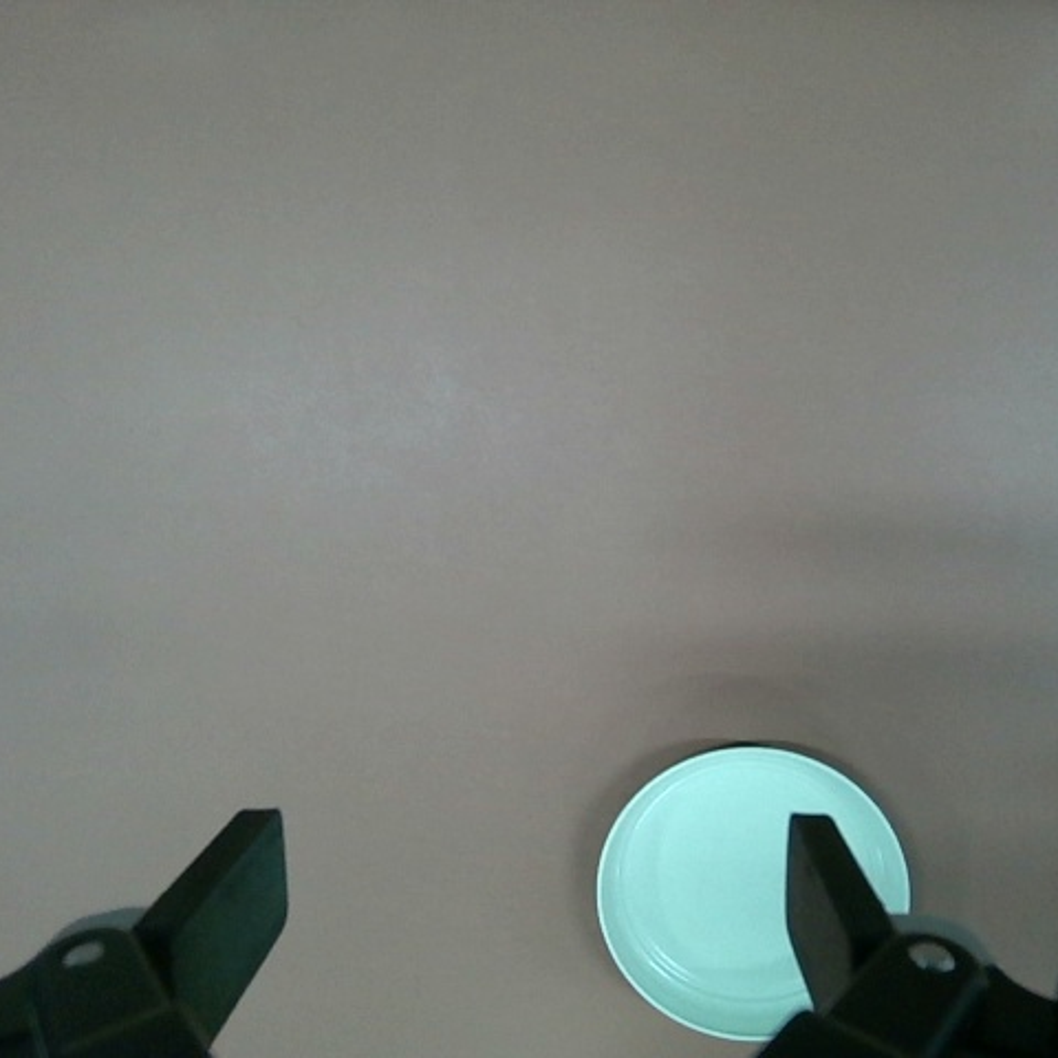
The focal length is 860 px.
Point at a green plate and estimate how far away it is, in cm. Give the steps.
Pixel: (693, 876)
Endpoints: (634, 987), (847, 779)
Span in pixels = √((847 - 634)² + (987 - 779)²) = 298 px
Actual span ≈ 18.7 cm
Distance from the camera = focal length · actual span / span in pixels = 860 · 18.7 / 298 = 54.0 cm
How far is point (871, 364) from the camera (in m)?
0.519
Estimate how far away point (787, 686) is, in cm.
53.9
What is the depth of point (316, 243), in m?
0.526
